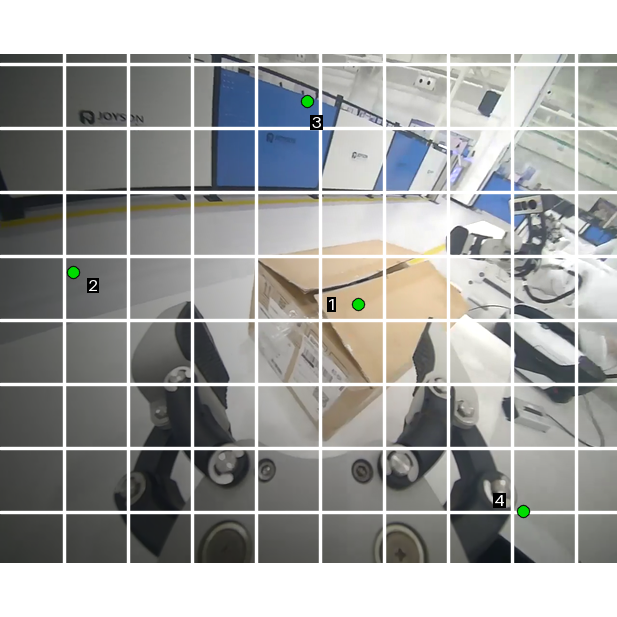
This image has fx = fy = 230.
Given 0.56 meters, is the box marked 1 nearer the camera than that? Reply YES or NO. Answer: YES.
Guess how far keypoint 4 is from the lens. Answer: ~0.92 meters.
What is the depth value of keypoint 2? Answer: ~1.23 meters.
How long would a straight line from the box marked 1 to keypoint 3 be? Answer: ~3.03 meters.
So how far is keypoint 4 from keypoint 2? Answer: ~2.61 meters.
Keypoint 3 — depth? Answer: ~2.36 meters.
